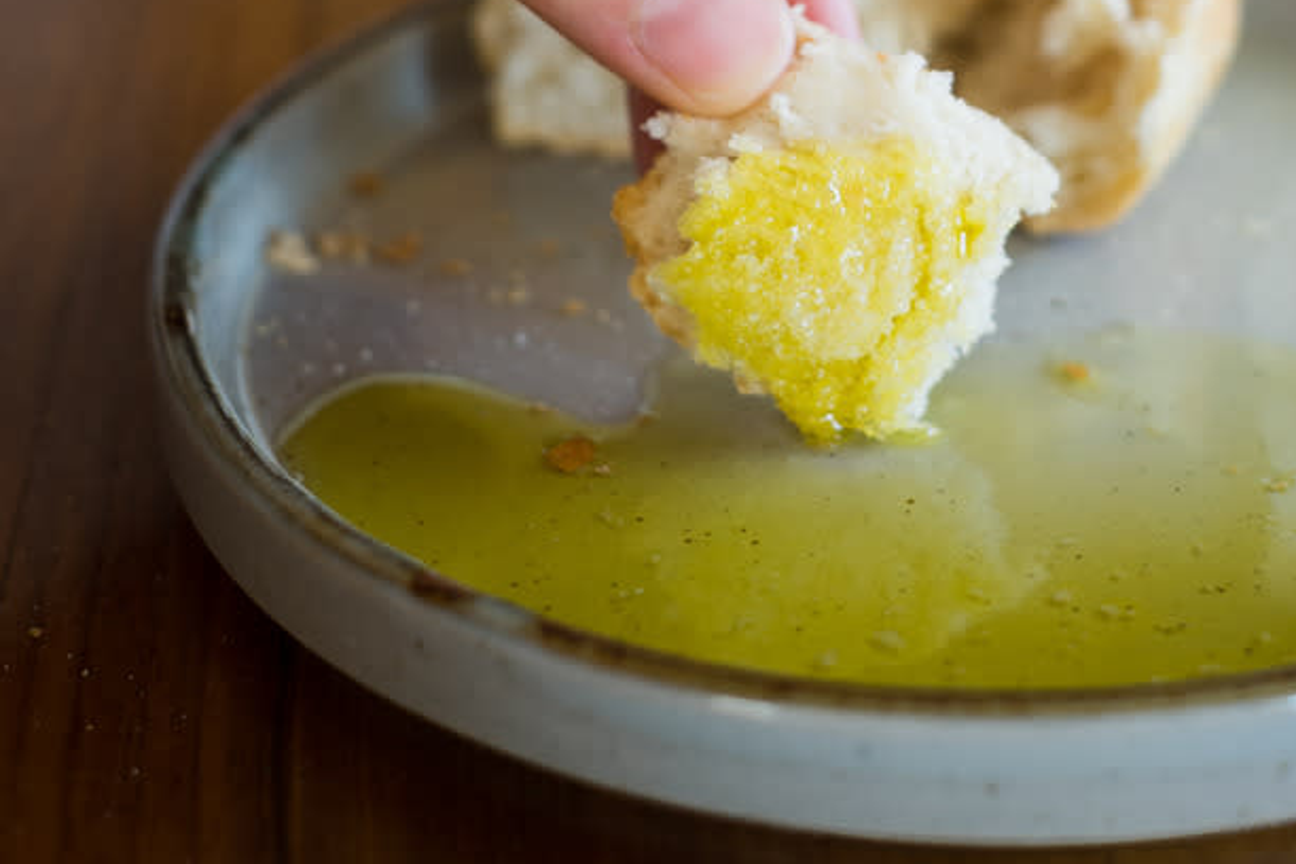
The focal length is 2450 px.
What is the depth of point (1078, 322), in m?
0.292
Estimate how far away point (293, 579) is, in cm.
23.0
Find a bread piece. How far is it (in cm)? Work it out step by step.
Pixel: (831, 234)
Edges: (649, 310), (1030, 149)
Size in pixels = √((1030 - 649)² + (310 - 149)²) = 414 px
True size ≈ 4.3 cm
Depth = focal length · true size / size in pixels = 2450 · 4.3 / 414 = 25.4 cm
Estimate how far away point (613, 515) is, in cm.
25.4
